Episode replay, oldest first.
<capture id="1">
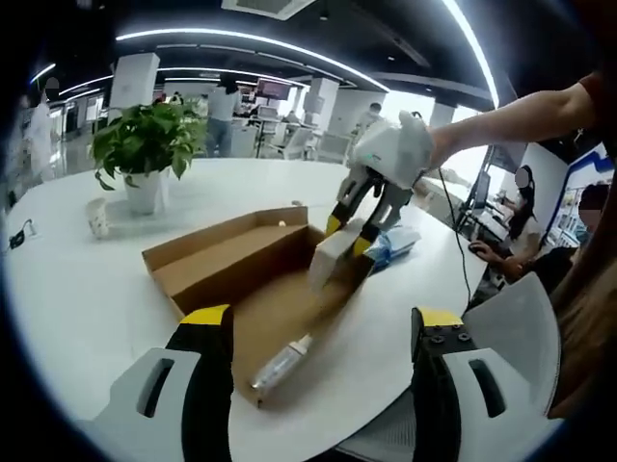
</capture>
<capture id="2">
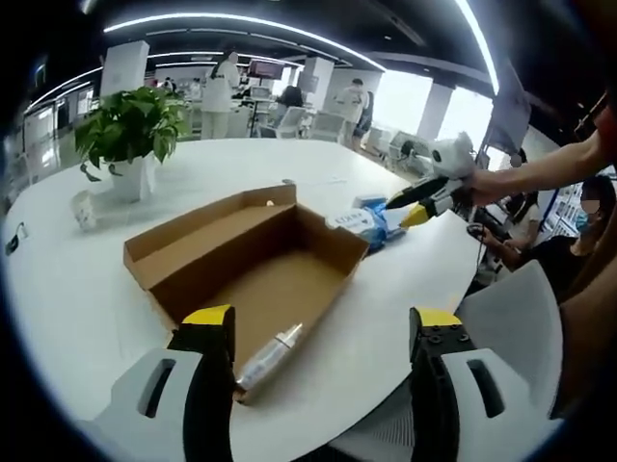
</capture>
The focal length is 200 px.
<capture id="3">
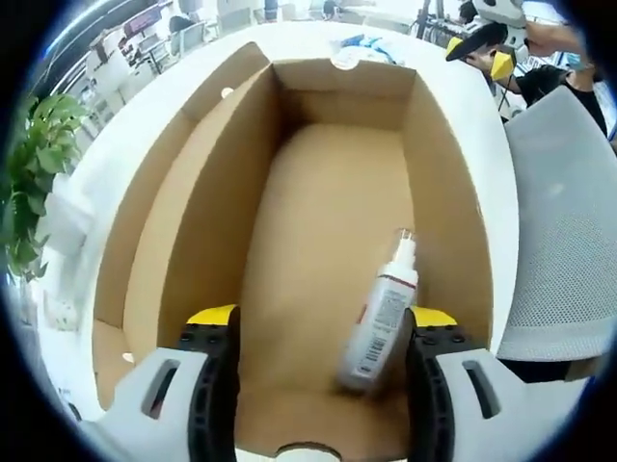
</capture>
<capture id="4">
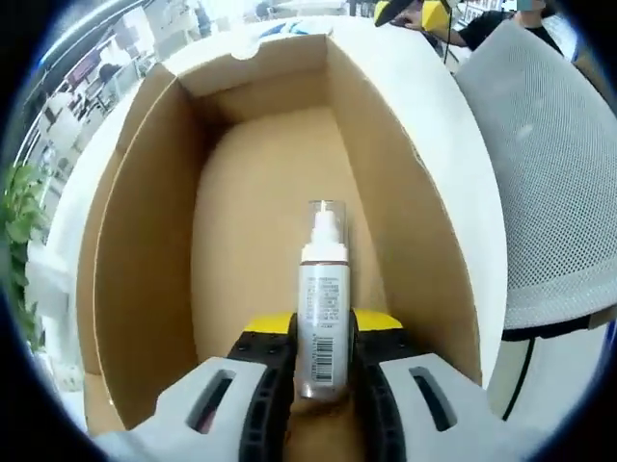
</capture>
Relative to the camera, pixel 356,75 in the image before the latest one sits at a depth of 16.5 centimetres.
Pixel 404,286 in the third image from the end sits 38.1 centimetres from the camera.
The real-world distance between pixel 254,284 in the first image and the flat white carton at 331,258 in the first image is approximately 16.6 centimetres.
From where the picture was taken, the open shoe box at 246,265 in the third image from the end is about 31.5 centimetres away.
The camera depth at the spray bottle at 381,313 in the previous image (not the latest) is 11.4 centimetres.
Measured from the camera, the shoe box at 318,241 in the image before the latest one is 17.0 centimetres away.
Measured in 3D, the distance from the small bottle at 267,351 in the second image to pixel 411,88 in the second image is 616.4 centimetres.
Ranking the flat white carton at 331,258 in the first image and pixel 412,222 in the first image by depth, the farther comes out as pixel 412,222 in the first image.
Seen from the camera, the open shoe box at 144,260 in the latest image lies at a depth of 9.2 centimetres.
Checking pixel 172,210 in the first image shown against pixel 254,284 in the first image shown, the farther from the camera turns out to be pixel 172,210 in the first image shown.
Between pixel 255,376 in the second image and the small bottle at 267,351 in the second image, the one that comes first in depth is pixel 255,376 in the second image.
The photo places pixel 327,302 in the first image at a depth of 34.7 centimetres.
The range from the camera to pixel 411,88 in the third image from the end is 423.7 centimetres.
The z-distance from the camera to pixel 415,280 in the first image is 46.5 centimetres.
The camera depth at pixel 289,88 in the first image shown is 296.5 centimetres.
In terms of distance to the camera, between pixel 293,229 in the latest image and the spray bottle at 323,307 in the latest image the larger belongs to pixel 293,229 in the latest image.
